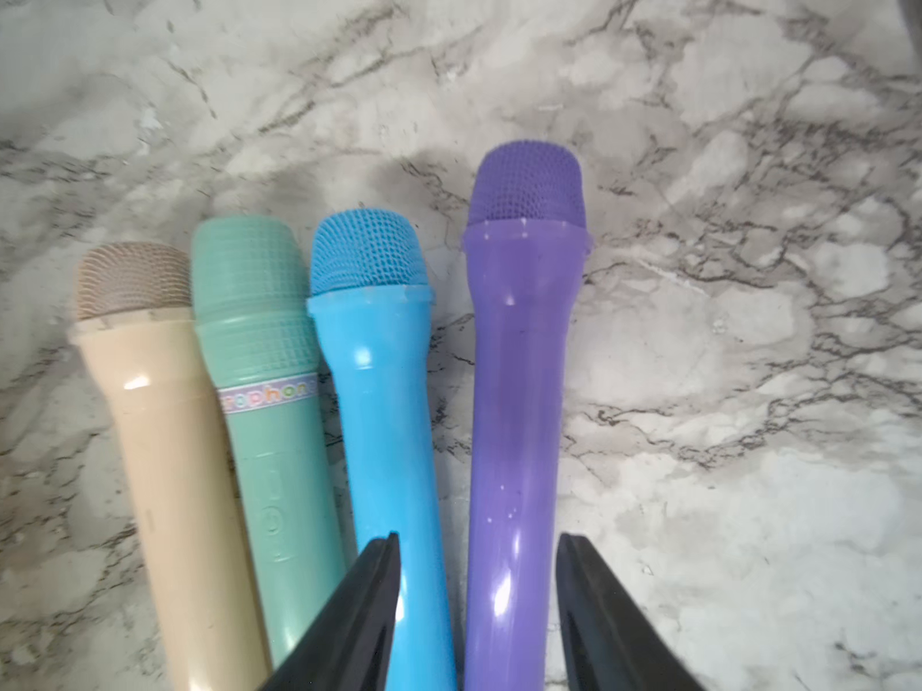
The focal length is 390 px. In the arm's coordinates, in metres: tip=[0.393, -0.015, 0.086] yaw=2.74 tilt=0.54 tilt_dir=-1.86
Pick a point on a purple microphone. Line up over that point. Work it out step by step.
Purple microphone: pixel (528, 240)
Spot straight below the gripper: (478, 500)
Gap right in the image ≈ 0.017 m
Gap up in the image ≈ 0.085 m
Image right, in the arm's axes = (cos(yaw), sin(yaw)) = (cos(2.74), sin(2.74)) = (-0.920, 0.391)
Image up, in the arm's axes = (-sin(yaw), cos(yaw)) = (-0.391, -0.920)
Move = gap right × image right + gap up × image up = 0.017 × (-0.920, 0.391) + 0.085 × (-0.391, -0.920) = (-0.049, -0.072) m
Goal = tip + move = (0.393, -0.015) + (-0.049, -0.072) = (0.344, -0.087) m
Distance to move = √((-0.049)² + (-0.072)²) = 0.087 m
Lined up before moving (within 0.02 m)? 0.087 ≥ 0.02, so no
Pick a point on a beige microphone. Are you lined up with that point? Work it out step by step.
Beige microphone: pixel (132, 334)
Spot straight below the gripper: (478, 500)
Gap right in the image ≈ -0.130 m
Gap up in the image ≈ 0.057 m
Image right, in the arm's axes = (cos(yaw), sin(yaw)) = (cos(2.74), sin(2.74)) = (-0.920, 0.391)
Image up, in the arm's axes = (-sin(yaw), cos(yaw)) = (-0.391, -0.920)
Move = gap right × image right + gap up × image up = -0.130 × (-0.920, 0.391) + 0.057 × (-0.391, -0.920) = (0.097, -0.103) m
Goal = tip + move = (0.393, -0.015) + (0.097, -0.103) = (0.490, -0.118) m
Distance to move = √(0.097² + (-0.103)²) = 0.141 m
Lined up (within 0.02 m)? 0.141 ≥ 0.02, so no
